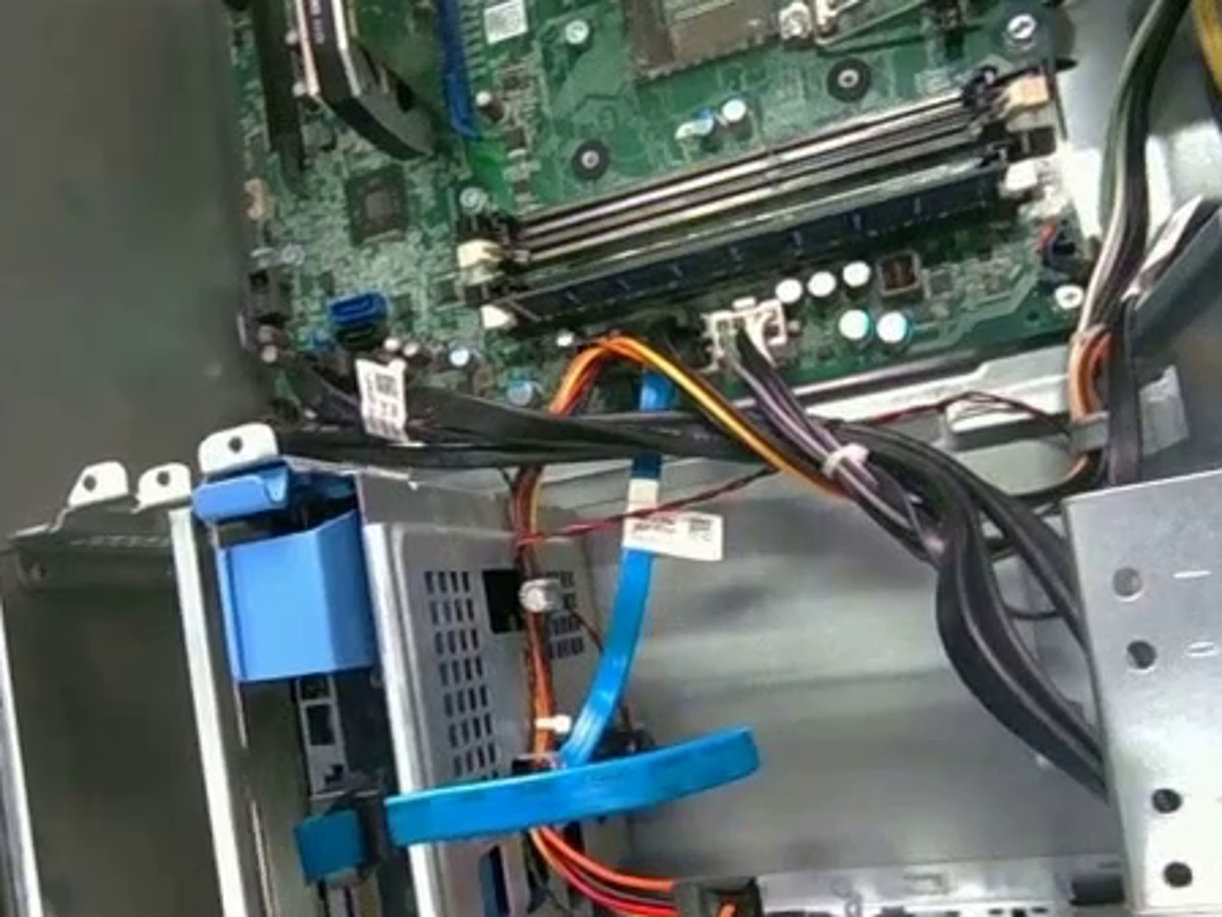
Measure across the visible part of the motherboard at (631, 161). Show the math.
Physical span ≈ 25.0 cm
Opposite edges: (246, 161), (1054, 161)
Span in pixels = 1054 − 246 = 808 px
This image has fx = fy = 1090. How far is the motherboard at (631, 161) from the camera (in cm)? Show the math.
Distance = focal length × physical span ÷ span in pixels = 1090 × 25.0 ÷ 808 = 33.7 cm
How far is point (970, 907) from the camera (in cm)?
29.5
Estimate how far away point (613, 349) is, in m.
0.29
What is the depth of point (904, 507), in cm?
23.7
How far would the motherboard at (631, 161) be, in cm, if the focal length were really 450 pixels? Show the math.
Distance = focal length × physical span ÷ span in pixels = 450 × 25.0 ÷ 808 = 13.9 cm
